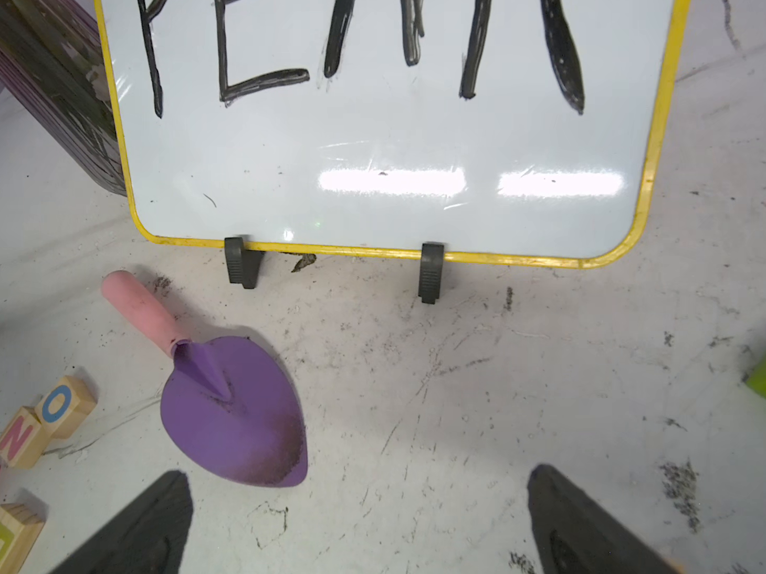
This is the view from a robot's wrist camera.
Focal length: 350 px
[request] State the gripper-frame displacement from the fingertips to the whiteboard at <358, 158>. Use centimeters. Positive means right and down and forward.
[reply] [0.1, -5.5, 17.8]
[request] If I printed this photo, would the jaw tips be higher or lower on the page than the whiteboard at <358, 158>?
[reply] lower
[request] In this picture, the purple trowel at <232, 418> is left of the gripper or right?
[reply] left
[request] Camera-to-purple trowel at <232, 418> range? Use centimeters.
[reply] 21.5
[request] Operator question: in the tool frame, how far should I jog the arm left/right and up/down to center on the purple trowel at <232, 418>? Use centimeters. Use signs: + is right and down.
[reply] [-7.5, 7.5]
